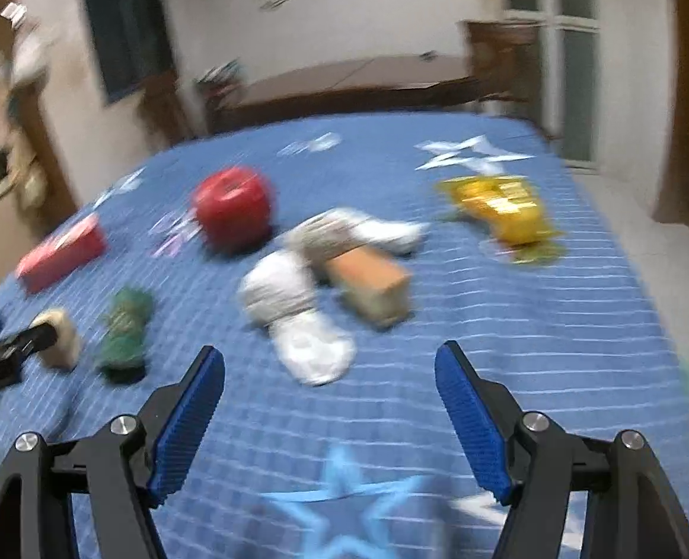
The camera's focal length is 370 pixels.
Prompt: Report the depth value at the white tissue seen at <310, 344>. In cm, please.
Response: 22.3

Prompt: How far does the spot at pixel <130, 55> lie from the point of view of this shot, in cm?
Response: 146.8

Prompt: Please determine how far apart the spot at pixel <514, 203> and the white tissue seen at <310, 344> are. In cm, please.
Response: 19.3

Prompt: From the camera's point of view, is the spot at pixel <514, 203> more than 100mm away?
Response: Yes

